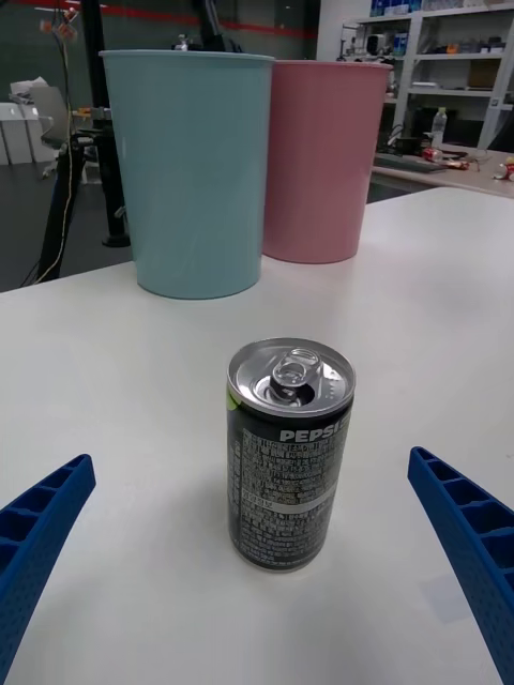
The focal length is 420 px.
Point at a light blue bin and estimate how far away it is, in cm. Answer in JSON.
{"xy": [193, 151], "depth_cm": 36.9}
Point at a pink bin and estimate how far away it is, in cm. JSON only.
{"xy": [321, 132], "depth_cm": 46.2}
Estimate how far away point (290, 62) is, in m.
0.434
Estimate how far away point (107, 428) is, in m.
0.285
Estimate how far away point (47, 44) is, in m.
5.882
